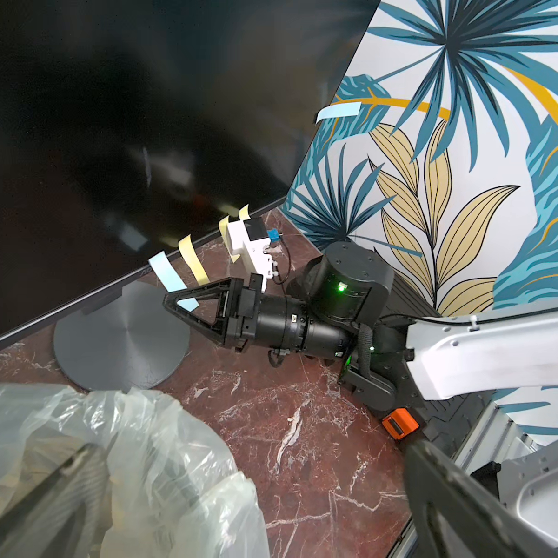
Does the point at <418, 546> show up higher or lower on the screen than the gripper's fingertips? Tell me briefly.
In the image, the point at <418, 546> appears lower than the gripper's fingertips.
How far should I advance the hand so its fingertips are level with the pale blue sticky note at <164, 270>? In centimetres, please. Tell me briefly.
Looks like 26.0 cm.
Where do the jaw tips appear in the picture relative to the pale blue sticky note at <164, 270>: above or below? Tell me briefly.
In the picture, the jaw tips are below the pale blue sticky note at <164, 270>.
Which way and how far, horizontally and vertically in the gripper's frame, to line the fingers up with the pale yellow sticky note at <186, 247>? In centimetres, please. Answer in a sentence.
It's 9.0 cm to the left and 6.2 cm down in the gripper's frame.
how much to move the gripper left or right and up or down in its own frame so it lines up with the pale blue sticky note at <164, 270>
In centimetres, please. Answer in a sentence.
In the gripper's own frame, pointing the fingers straight at the pale blue sticky note at <164, 270> calls for a shift of 10.4 cm to the left and 6.6 cm down.
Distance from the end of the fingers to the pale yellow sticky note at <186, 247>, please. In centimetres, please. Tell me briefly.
My estimate: 33.6 cm.
